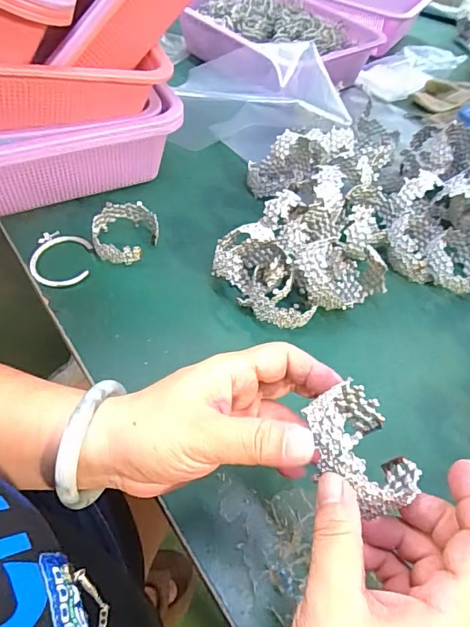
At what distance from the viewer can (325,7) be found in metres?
0.721

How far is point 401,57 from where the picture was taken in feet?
2.408

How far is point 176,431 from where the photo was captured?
216 millimetres

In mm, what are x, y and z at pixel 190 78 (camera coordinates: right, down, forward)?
(-68, -362, 689)

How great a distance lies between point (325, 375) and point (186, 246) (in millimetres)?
254

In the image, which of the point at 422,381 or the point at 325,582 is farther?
the point at 422,381

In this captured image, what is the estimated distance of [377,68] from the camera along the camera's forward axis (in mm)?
743

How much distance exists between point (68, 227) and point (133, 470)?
0.303 metres

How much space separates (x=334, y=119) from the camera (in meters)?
0.561

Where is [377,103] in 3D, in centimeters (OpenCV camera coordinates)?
(22.5, -33.0, 69.9)

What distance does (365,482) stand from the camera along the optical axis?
21.2 centimetres

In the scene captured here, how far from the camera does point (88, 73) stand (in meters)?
0.376

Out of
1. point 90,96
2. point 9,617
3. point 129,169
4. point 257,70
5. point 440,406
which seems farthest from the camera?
point 257,70

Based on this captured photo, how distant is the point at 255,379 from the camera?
0.249 metres

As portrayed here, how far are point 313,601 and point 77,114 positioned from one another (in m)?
0.418

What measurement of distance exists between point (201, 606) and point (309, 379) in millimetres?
778

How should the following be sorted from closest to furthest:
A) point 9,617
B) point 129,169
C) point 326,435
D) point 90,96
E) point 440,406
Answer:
point 9,617 < point 326,435 < point 440,406 < point 90,96 < point 129,169

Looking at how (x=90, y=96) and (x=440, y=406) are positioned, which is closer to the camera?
(x=440, y=406)

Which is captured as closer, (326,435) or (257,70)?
(326,435)

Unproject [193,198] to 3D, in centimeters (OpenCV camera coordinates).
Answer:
(-4.7, -13.0, 50.9)

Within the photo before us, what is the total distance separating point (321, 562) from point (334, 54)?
649 mm

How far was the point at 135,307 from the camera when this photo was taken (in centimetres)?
41.1

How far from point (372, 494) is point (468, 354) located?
9.56 inches
